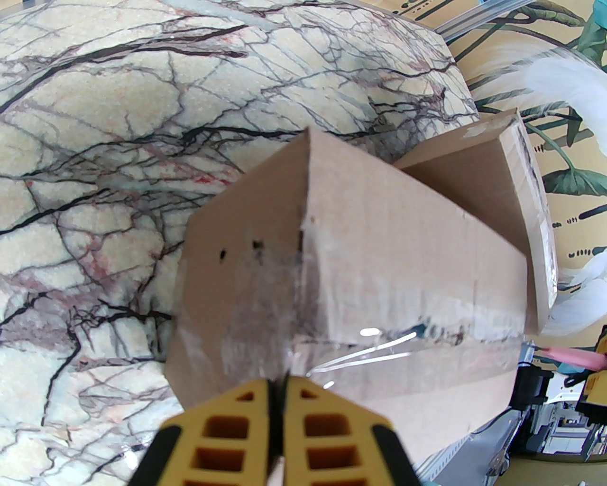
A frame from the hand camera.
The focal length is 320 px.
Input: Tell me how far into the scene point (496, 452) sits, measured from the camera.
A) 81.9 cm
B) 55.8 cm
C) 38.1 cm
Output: B
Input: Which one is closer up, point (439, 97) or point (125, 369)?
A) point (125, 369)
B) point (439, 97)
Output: A
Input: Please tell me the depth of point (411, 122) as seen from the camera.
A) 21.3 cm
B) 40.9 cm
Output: B
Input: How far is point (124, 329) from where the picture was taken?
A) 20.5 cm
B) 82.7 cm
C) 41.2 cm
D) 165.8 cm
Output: A
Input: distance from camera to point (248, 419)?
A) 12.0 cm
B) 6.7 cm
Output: B
